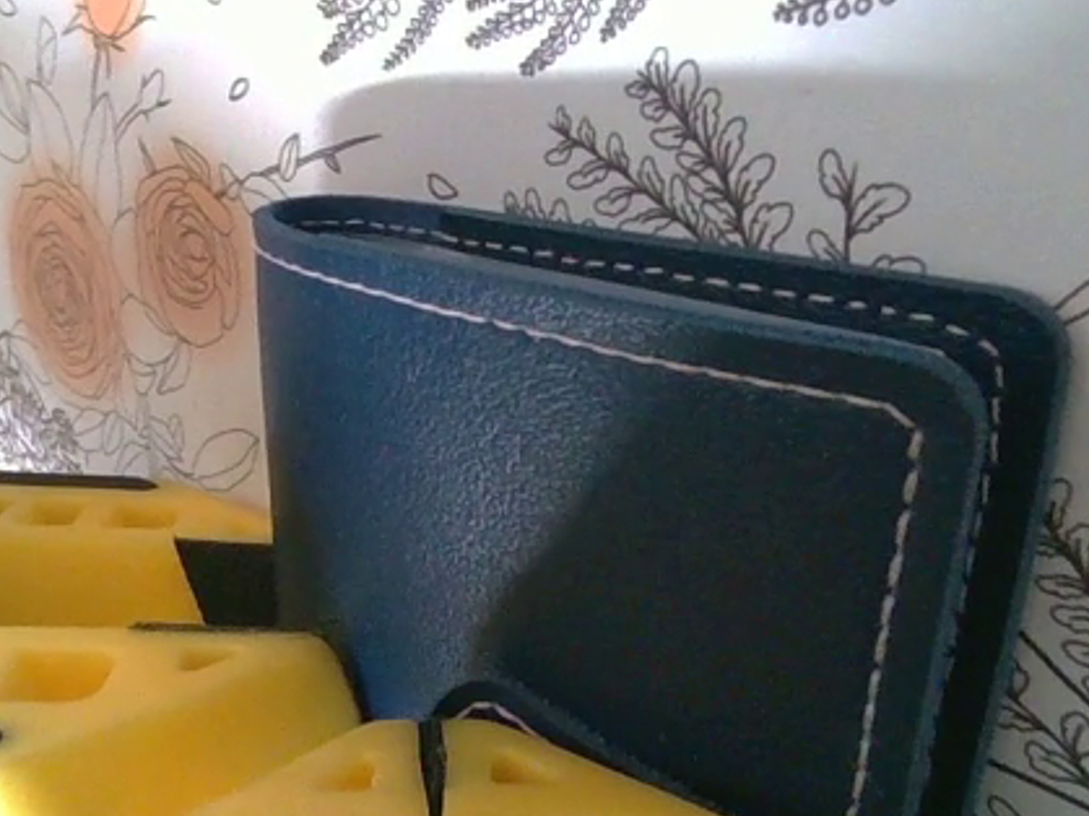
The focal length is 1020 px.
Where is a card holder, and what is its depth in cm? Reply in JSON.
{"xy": [679, 502], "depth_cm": 7.4}
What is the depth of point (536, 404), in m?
0.080
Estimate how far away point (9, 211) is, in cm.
18.4
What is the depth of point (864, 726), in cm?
7.1
